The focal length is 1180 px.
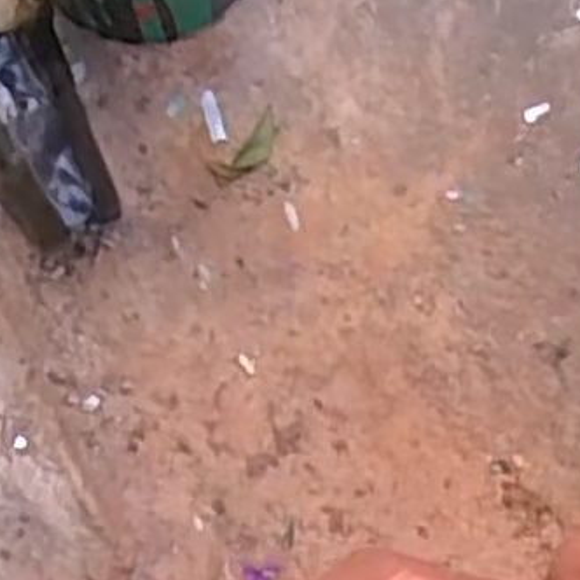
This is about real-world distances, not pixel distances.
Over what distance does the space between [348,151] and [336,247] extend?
0.133 feet

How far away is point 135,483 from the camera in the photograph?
0.479 metres

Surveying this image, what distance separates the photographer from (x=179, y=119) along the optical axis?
489mm

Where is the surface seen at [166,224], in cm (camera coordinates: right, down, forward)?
(-5.1, -2.7, 48.6)

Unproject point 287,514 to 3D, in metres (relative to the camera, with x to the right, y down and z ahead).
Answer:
(-0.001, 0.090, 0.480)

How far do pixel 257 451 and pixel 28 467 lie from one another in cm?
9.1

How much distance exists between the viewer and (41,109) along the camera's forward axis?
441mm

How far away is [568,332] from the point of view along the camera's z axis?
48.6 centimetres

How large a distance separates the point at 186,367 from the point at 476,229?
0.433 ft

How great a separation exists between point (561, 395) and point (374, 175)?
117 mm

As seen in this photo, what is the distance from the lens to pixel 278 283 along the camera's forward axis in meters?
0.486

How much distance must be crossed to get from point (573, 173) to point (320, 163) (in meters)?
0.106

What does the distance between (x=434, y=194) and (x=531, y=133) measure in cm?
4.9

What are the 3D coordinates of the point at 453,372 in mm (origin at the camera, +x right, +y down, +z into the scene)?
(66, 33, 483)

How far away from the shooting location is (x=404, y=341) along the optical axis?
0.484m

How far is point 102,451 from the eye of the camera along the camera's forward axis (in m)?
0.479

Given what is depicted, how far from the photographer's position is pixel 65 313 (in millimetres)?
482

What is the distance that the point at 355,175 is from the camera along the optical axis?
1.604 ft
